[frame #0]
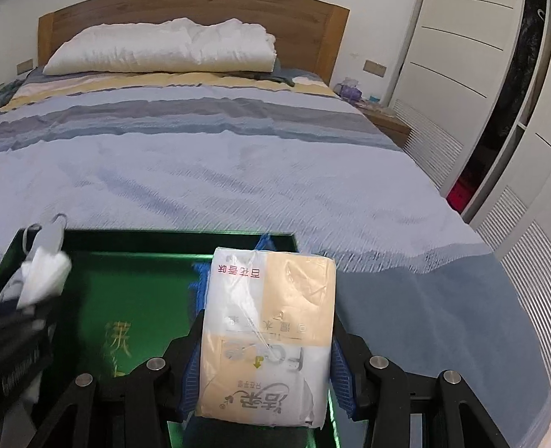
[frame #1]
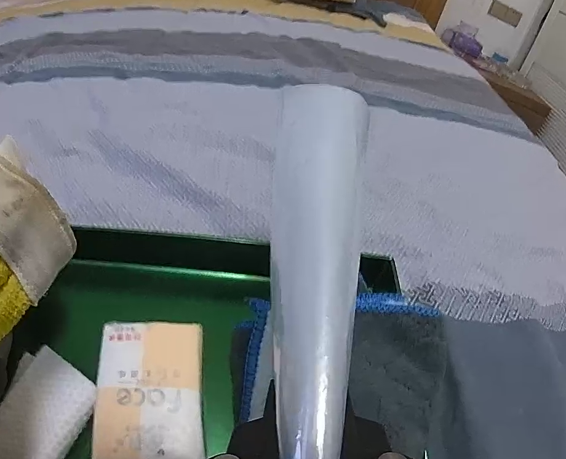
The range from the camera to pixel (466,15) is 1203 mm.
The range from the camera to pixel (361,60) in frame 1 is 635 mm.
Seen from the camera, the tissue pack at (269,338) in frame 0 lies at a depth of 91 mm.
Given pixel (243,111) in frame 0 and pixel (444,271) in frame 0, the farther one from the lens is pixel (243,111) in frame 0.
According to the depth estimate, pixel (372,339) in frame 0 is 221 mm from the camera.
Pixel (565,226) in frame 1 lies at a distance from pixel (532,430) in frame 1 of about 296 mm.
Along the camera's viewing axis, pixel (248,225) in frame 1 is 299 mm out.
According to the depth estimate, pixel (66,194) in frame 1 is 286 mm from the camera.
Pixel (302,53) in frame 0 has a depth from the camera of 1172 mm.
